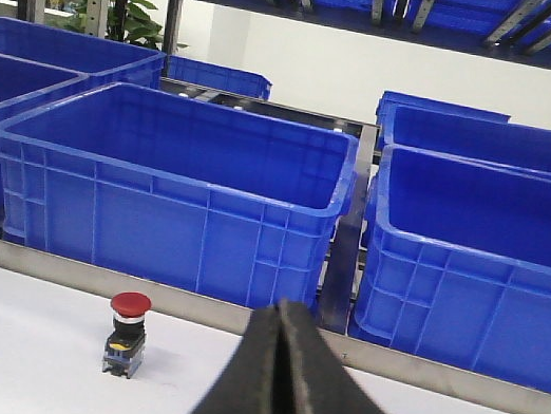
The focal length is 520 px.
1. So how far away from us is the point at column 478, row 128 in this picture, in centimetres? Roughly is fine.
107 cm
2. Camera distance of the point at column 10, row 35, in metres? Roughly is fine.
1.23 m
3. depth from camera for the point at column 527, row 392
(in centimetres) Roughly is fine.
58 cm
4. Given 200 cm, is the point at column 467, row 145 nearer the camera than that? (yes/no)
Yes
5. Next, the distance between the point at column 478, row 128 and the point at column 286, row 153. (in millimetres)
461 mm
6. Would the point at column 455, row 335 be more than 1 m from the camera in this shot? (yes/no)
No
